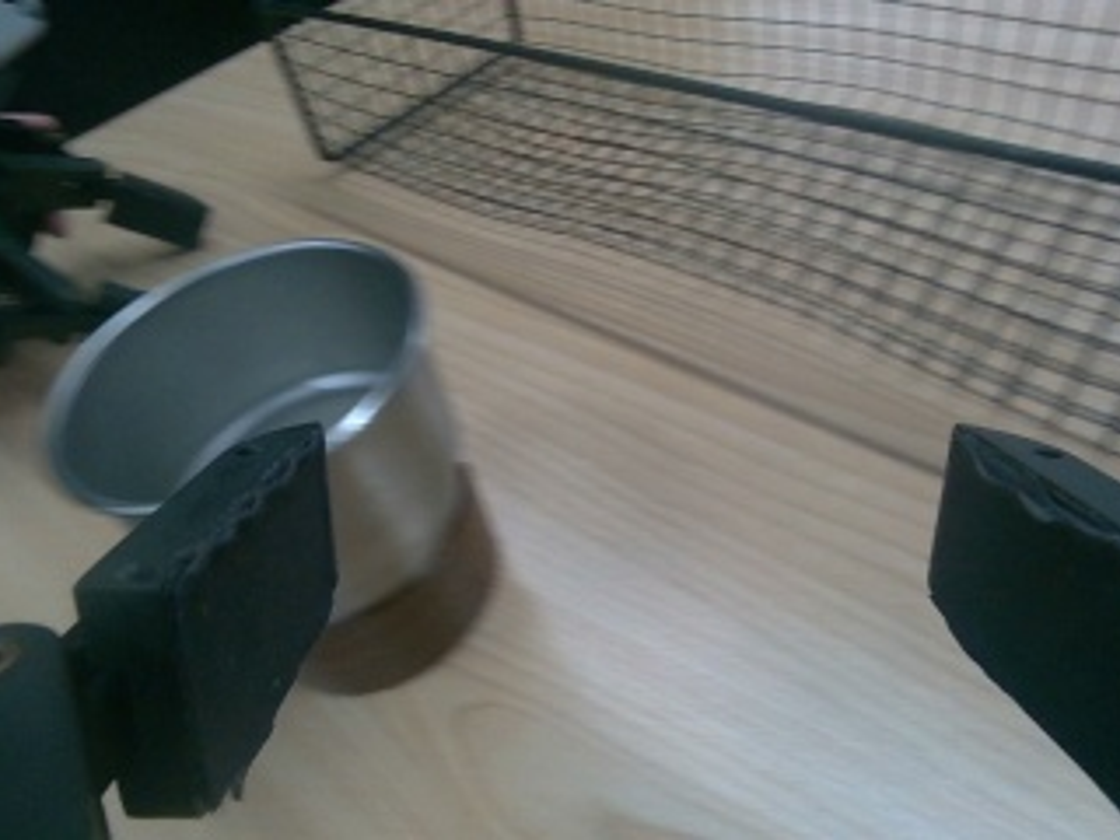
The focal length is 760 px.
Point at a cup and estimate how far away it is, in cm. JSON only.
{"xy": [257, 411], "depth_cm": 19.4}
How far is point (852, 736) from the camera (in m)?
0.16
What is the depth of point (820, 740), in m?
0.16
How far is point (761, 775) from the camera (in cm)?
15.9
